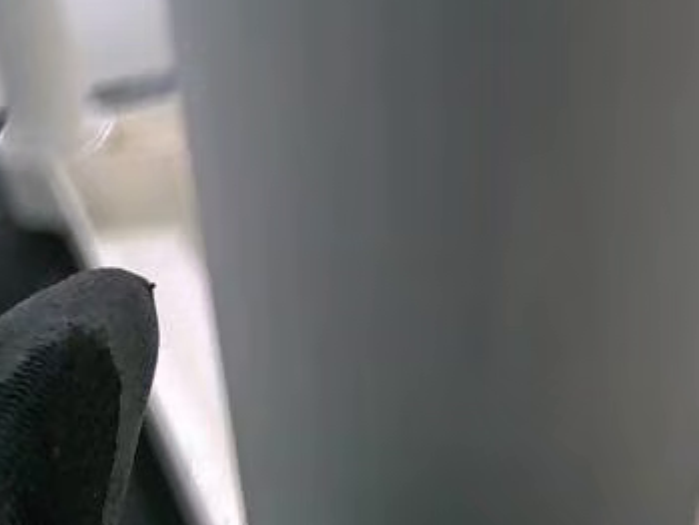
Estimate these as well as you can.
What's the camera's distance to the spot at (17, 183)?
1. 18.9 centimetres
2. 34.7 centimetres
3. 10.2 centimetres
2
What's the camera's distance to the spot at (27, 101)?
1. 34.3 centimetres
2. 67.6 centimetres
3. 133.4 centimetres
1
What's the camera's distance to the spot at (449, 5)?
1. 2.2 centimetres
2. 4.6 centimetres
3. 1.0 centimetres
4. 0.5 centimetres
2
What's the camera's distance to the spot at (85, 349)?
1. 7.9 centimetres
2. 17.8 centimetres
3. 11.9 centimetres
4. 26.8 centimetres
1
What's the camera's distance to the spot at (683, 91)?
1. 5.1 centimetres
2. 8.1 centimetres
1
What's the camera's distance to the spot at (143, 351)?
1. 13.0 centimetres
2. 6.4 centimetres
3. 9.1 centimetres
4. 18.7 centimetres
3
